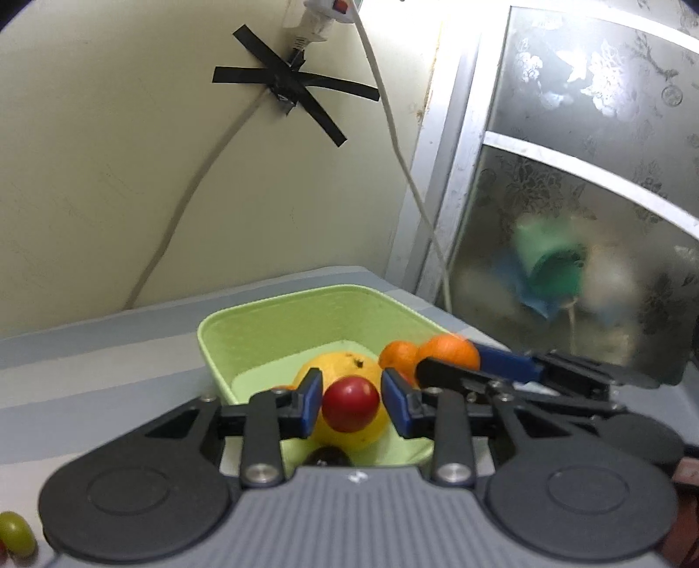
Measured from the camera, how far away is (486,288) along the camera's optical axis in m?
0.521

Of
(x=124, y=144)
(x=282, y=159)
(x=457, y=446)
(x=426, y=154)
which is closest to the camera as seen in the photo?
(x=457, y=446)

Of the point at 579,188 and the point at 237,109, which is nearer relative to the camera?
the point at 237,109

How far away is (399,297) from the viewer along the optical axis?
446mm

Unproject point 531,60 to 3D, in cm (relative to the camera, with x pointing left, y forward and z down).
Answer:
(-26.9, 34.7, -37.4)

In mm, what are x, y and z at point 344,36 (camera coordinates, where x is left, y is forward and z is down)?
(17, 313, -336)

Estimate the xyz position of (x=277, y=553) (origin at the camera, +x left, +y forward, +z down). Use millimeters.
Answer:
(12, 37, 39)

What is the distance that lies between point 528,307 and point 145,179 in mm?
550

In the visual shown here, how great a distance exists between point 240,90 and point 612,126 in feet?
1.569

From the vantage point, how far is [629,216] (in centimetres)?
31.6

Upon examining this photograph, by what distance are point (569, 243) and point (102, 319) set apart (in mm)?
611

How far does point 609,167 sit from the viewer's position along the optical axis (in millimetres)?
319

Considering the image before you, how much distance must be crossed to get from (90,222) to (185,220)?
4.36 inches

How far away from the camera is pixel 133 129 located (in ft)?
0.745

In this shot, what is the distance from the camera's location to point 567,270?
0.411 meters

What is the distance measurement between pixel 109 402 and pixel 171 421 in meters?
0.179

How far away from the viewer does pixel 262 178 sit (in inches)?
13.94

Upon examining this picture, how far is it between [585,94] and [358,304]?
17.44 inches

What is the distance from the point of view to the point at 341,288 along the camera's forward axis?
306 millimetres

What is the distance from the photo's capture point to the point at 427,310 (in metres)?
0.420

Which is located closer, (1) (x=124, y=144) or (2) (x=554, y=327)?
(1) (x=124, y=144)

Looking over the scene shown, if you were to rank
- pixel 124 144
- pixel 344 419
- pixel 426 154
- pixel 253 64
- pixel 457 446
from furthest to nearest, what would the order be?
pixel 426 154, pixel 253 64, pixel 124 144, pixel 344 419, pixel 457 446

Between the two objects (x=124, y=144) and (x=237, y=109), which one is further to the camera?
(x=237, y=109)
